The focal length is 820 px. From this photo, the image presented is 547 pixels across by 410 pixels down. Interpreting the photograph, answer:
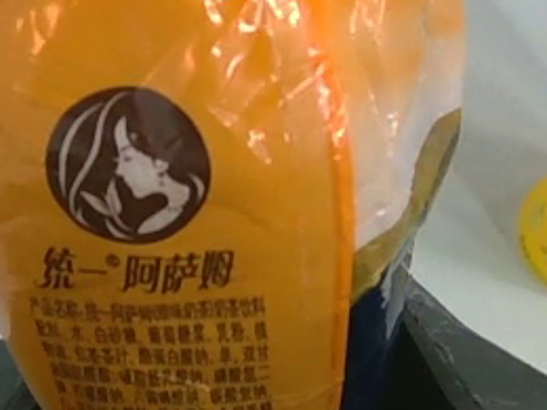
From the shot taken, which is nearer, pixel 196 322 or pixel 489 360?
pixel 196 322

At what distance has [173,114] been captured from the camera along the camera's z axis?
0.071 meters

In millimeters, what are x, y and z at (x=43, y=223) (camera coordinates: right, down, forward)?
(-21, 2, 76)

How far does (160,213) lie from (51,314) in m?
0.017

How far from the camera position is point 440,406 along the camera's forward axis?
0.093 metres

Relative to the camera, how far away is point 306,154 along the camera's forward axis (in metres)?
0.074

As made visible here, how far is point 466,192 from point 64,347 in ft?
1.160

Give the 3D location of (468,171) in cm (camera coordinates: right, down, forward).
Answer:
(9.8, -1.7, 41.8)

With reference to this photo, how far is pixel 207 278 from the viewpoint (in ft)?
0.254

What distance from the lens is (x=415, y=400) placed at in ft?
0.344

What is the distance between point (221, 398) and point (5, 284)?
25mm

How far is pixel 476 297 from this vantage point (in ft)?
1.325

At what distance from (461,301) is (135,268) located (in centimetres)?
34.6

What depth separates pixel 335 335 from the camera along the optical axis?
8.4 centimetres

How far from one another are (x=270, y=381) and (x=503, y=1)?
0.395 m

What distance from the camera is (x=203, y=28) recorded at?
70mm

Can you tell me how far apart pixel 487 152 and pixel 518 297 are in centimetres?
7.5

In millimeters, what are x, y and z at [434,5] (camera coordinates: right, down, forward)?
(17, -21, 85)

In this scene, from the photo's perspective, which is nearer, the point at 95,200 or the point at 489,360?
the point at 95,200

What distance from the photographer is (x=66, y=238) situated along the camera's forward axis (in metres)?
0.076
